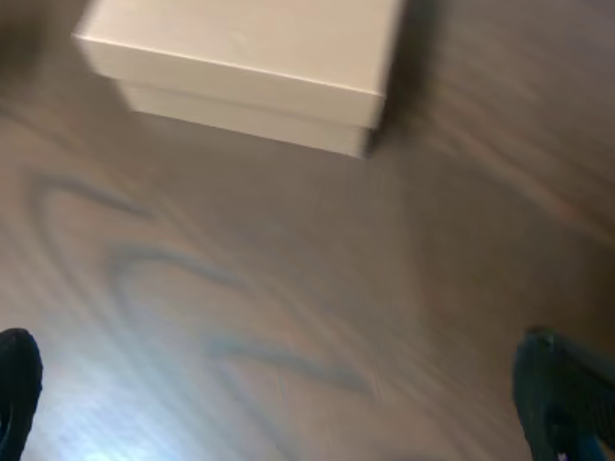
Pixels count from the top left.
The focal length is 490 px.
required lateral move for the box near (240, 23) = left
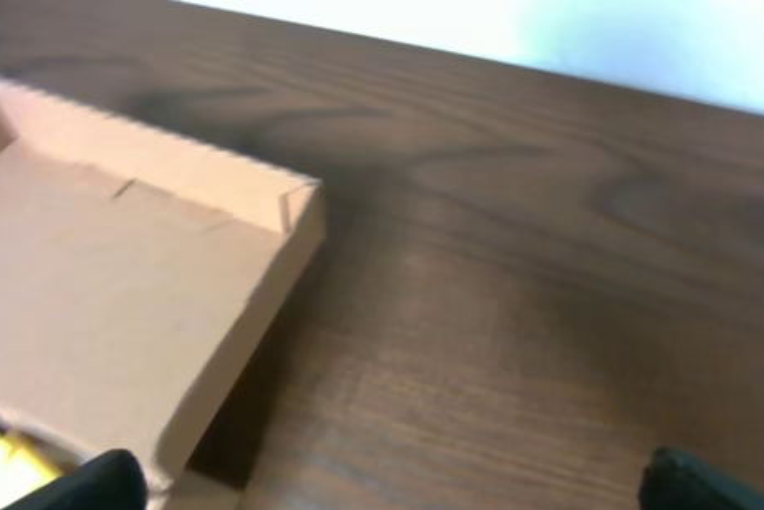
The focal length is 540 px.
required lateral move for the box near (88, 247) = left
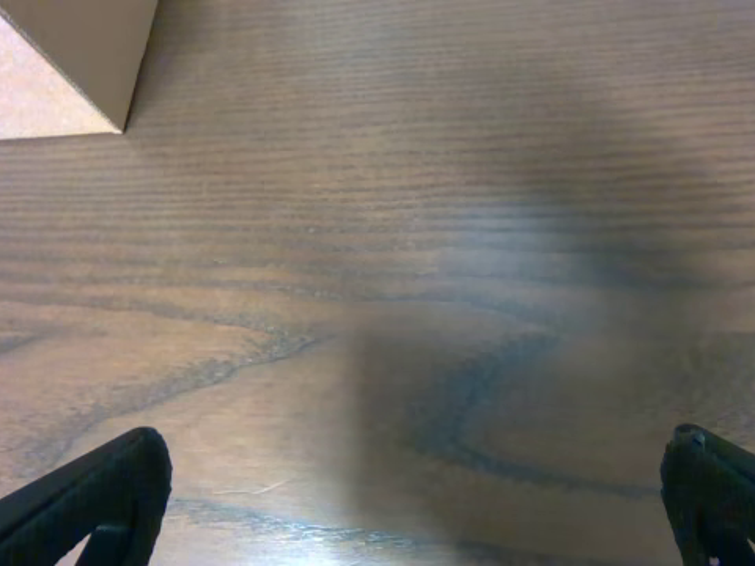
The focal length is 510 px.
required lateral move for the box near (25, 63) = left
